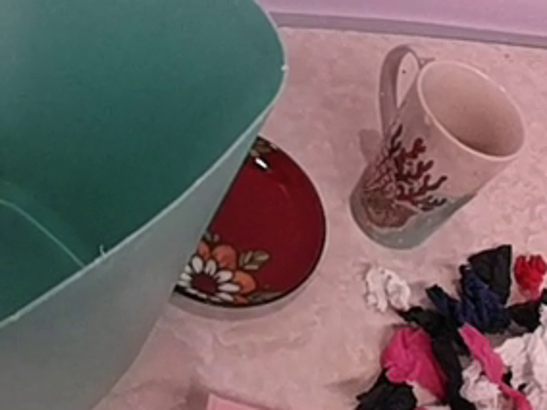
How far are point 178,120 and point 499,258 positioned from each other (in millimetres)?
364

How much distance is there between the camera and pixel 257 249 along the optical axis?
501 mm

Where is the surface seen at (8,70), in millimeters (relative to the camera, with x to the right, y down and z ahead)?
(-152, -78, 367)

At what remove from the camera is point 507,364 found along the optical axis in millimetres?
476

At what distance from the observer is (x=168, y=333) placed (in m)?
0.45

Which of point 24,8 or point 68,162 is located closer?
point 24,8

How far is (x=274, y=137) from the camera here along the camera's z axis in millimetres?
579

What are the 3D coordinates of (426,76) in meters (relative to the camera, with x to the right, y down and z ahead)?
(0.110, -0.092, 0.476)

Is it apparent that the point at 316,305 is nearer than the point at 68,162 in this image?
No

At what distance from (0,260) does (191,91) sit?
0.22 meters

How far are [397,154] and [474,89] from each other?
8.3cm

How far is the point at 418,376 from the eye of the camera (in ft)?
1.56

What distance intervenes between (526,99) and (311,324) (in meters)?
0.43

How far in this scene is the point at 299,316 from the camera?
48.8 centimetres

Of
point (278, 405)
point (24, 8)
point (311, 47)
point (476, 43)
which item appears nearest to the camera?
point (24, 8)

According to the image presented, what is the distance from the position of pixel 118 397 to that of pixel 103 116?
0.587 ft

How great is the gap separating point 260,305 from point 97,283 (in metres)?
0.29

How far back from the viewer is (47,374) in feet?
0.71

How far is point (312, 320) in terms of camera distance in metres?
0.49

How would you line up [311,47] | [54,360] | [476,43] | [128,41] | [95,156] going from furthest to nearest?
1. [476,43]
2. [311,47]
3. [95,156]
4. [128,41]
5. [54,360]

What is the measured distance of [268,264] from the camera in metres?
0.49

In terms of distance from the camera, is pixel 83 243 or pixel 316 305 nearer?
pixel 83 243

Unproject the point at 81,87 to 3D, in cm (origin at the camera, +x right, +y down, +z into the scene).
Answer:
(-10.2, -6.3, 35.1)
